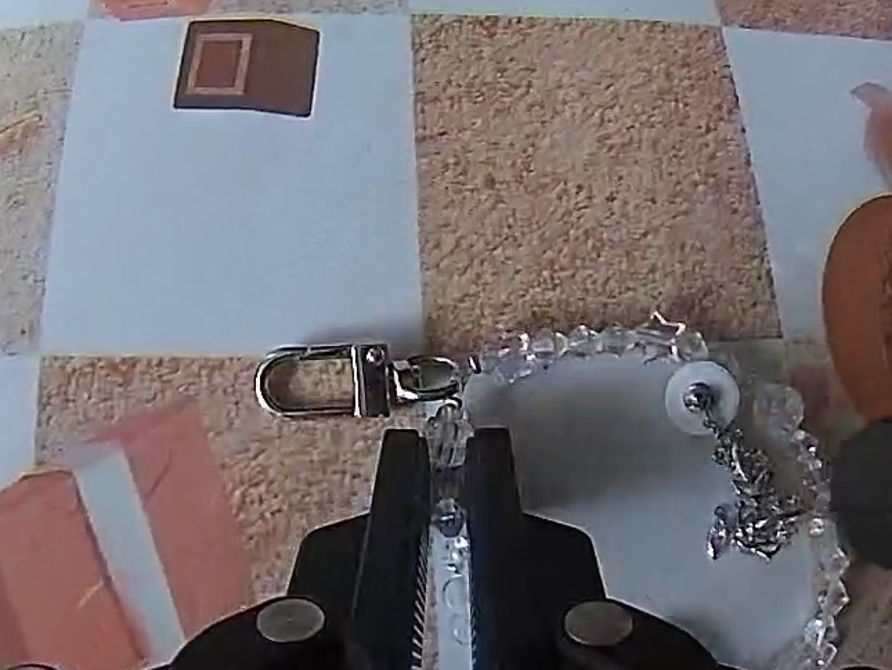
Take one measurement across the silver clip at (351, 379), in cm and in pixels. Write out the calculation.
Actual span ≈ 3.3 cm
Opposite edges: (253, 379), (462, 379)
Span in the image = 462 - 253 = 209 px
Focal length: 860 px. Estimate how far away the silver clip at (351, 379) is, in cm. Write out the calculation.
Depth = focal length * actual span / span in the image = 860 * 3.3 / 209 = 13.6 cm
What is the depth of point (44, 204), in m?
0.14
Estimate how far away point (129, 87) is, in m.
0.15
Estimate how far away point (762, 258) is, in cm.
14.6
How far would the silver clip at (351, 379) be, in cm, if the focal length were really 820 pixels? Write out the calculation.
Depth = focal length * actual span / span in the image = 820 * 3.3 / 209 = 12.9 cm
